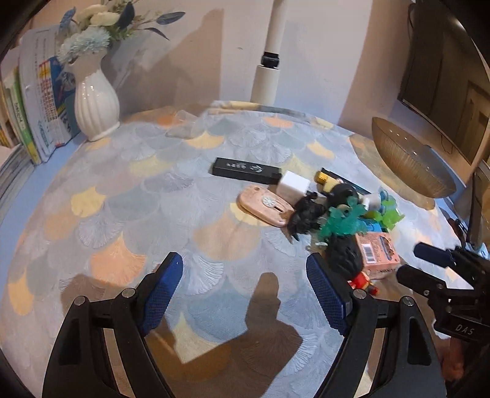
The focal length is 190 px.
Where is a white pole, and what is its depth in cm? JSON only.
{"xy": [269, 52], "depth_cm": 25.3}
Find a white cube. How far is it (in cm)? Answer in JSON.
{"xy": [295, 184], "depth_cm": 18.1}
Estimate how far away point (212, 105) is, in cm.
31.5
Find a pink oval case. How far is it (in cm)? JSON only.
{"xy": [265, 206], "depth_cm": 17.8}
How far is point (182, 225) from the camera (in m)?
0.158
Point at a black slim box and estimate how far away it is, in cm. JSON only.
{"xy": [246, 170], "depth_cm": 21.0}
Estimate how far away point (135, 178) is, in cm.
18.9
